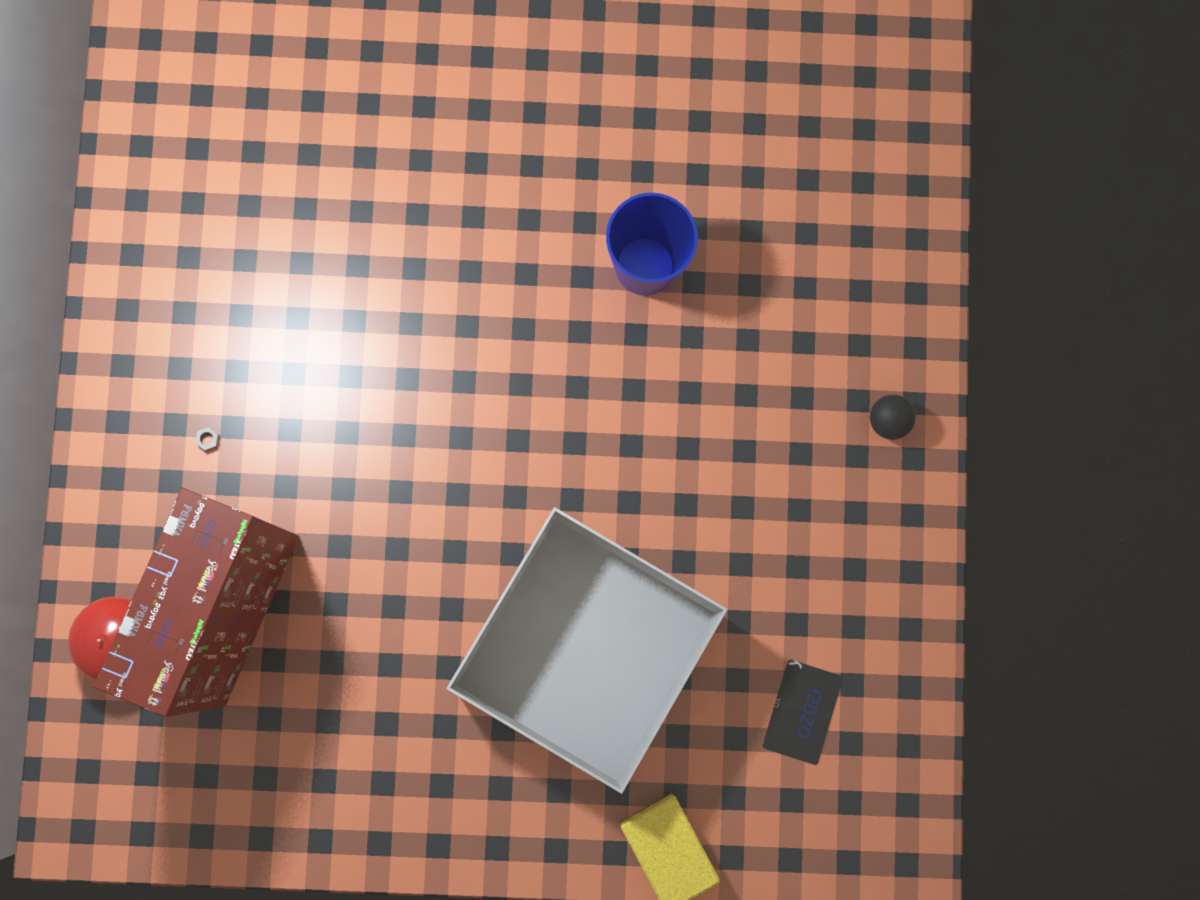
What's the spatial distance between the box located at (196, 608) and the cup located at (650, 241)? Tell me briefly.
Estimated: 0.56m.

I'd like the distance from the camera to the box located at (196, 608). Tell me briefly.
1.18m, roughly.

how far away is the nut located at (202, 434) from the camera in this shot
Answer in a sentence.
The nut located at (202, 434) sits about 1.41m away.

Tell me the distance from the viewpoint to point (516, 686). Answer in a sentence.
The depth is 1.39m.

